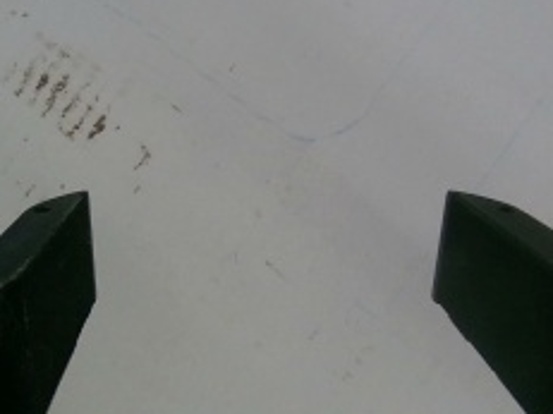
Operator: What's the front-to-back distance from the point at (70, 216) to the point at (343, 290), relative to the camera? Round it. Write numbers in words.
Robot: twenty centimetres
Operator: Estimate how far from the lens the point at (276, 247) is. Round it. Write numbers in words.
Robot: twenty-nine centimetres
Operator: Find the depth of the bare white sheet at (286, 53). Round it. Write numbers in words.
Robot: thirty centimetres
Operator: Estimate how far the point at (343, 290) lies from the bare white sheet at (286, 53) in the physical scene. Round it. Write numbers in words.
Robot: fourteen centimetres
